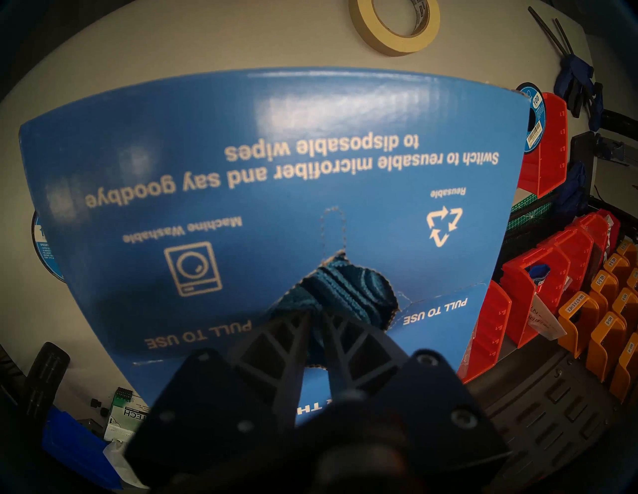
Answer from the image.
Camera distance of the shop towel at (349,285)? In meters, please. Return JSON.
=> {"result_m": 0.099}
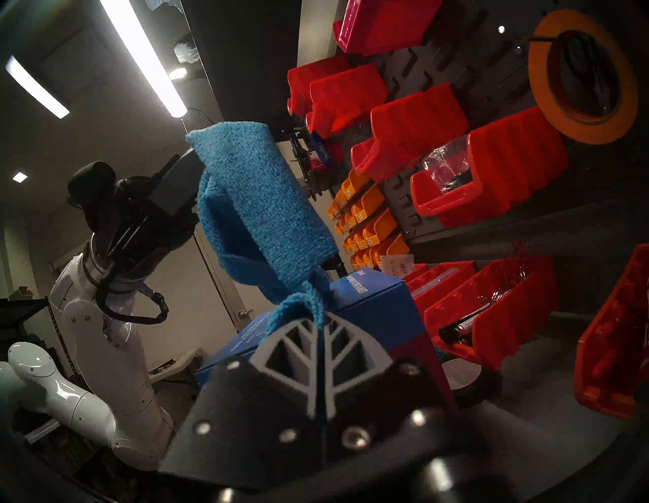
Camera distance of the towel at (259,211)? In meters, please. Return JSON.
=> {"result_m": 0.149}
